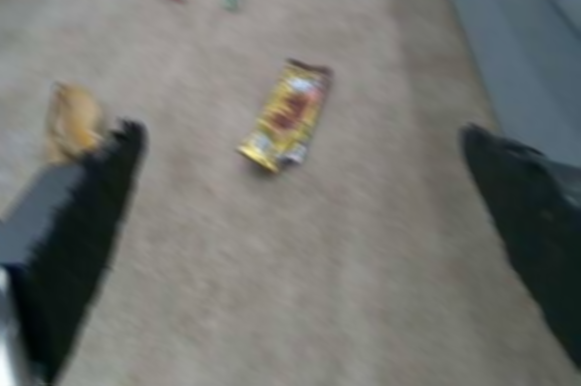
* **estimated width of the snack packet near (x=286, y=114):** 7 cm
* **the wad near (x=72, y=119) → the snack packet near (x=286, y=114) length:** 32 cm
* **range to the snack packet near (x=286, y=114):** 60 cm
